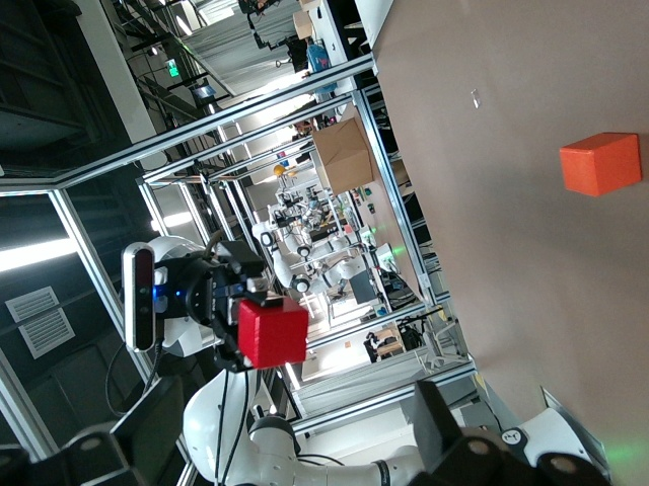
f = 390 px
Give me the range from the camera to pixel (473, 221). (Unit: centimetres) approx. 92 cm
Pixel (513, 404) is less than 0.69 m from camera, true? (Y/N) N
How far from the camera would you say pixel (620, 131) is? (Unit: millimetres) approx. 397 mm
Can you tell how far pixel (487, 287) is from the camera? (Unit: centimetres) approx. 99 cm
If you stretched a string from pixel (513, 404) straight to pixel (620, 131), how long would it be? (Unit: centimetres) approx. 99 cm
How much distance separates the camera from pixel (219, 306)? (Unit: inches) approx. 17 in
